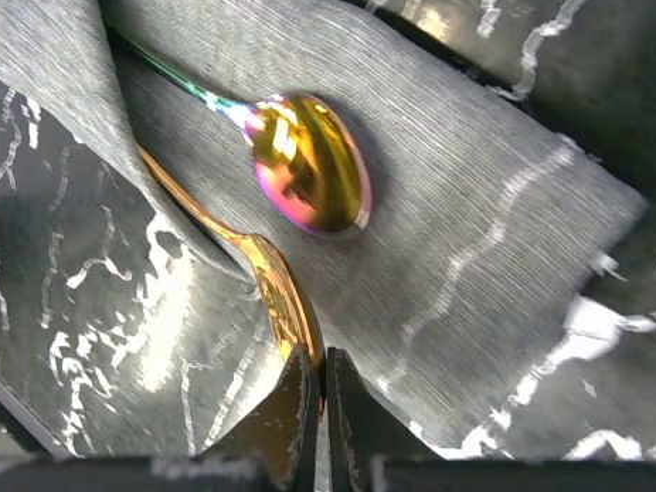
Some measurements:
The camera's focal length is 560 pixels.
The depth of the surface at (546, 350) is 6.2 inches.
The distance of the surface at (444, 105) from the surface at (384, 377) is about 2.9 inches.
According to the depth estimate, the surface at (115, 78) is 7.1 inches from the camera.
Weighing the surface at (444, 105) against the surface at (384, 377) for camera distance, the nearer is the surface at (444, 105).
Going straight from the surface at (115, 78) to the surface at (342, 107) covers 3.1 inches.
